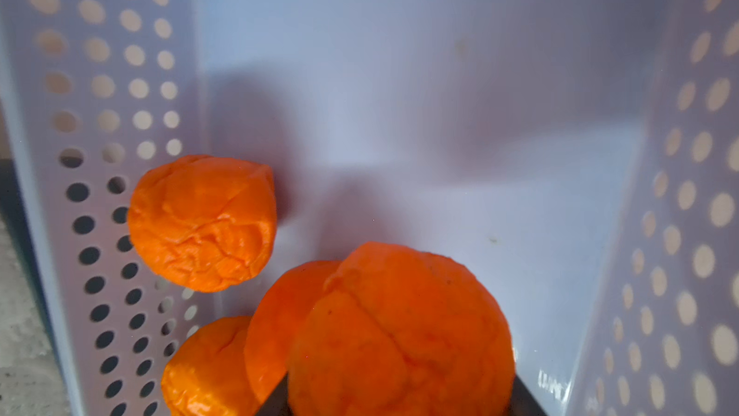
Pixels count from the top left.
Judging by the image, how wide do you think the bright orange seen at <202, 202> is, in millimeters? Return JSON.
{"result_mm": 65}
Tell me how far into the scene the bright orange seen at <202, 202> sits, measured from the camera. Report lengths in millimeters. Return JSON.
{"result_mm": 141}
